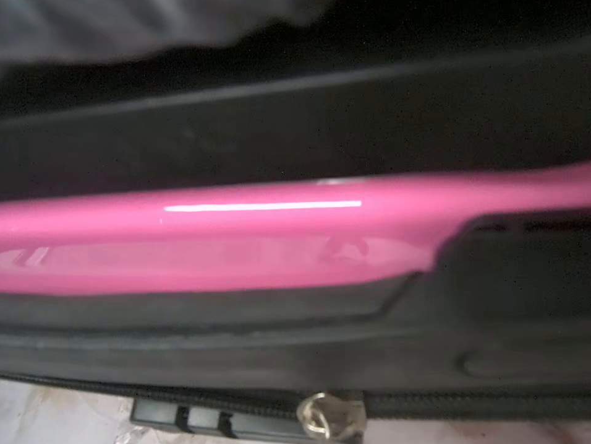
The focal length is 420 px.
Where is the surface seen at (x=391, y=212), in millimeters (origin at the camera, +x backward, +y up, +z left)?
(-55, 1, -13)

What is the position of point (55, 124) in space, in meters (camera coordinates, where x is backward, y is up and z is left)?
(-0.054, 0.011, 0.029)

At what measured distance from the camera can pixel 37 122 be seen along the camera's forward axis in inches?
2.12

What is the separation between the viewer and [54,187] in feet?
0.202

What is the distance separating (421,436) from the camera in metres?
0.182

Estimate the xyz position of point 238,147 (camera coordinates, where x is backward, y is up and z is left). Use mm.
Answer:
(-54, 8, 7)

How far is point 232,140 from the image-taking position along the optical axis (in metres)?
0.054

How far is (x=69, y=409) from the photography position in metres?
0.247

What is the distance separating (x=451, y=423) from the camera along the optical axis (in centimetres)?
18.1

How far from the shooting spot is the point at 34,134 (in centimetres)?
5.5

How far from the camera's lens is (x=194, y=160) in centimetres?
5.6

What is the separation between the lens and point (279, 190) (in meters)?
0.057
